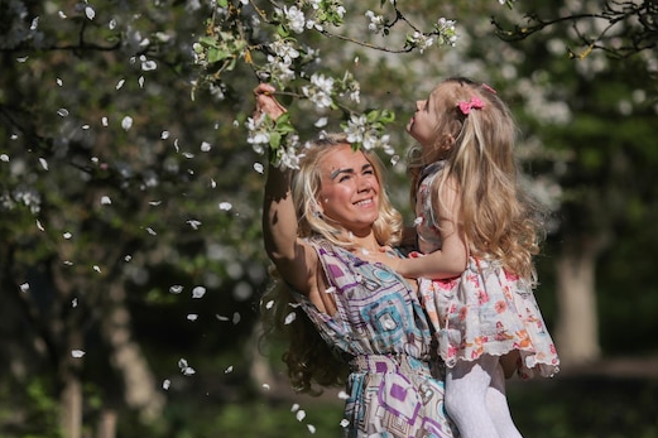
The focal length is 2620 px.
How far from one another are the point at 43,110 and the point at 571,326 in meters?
31.9

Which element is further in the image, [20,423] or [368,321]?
[20,423]

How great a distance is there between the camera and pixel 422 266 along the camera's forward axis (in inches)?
343

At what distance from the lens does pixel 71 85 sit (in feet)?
60.5

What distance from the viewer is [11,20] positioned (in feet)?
38.7

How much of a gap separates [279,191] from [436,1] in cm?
1371

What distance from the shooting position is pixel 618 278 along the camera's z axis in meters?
76.8

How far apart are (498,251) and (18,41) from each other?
3673mm

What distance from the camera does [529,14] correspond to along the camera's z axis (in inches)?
439

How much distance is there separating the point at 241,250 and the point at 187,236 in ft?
1.46

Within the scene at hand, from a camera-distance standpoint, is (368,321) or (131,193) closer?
(368,321)

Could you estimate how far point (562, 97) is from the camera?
36.0 m

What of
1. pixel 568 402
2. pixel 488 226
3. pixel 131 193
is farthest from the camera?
pixel 568 402

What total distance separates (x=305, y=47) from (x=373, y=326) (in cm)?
110

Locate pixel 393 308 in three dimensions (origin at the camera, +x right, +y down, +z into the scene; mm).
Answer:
(214, 298, 8690)

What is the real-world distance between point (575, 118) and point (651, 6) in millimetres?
26001

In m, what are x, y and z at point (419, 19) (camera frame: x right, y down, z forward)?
(0.78, -1.71, 22.44)

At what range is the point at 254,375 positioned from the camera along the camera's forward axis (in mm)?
36725

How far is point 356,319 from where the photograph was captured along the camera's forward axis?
8773 mm

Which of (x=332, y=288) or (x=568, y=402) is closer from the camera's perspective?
(x=332, y=288)

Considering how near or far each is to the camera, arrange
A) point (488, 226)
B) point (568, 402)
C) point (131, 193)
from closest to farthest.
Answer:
point (488, 226), point (131, 193), point (568, 402)

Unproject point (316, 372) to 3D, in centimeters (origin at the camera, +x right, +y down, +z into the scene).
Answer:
(-5, 57, 967)

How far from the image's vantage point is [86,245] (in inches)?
648
